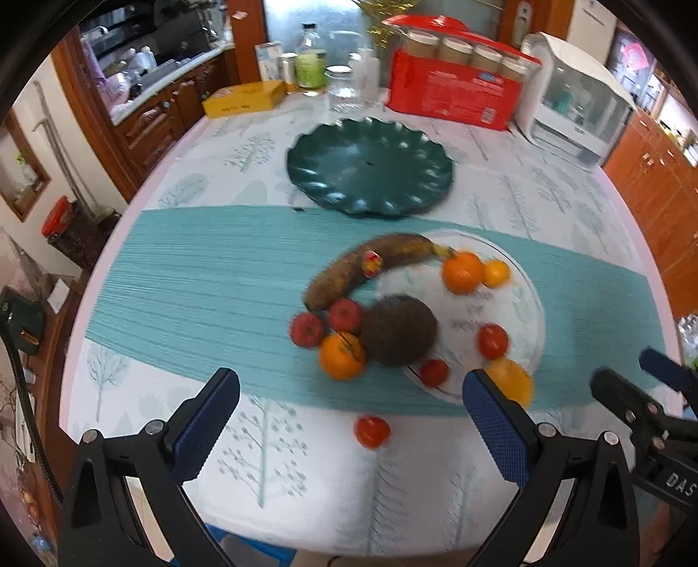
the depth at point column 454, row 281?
0.256 metres.
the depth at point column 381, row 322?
0.205 metres.
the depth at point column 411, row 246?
0.260 metres.
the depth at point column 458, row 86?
0.375 metres.
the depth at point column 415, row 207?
0.300 metres.
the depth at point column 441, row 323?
0.260 metres.
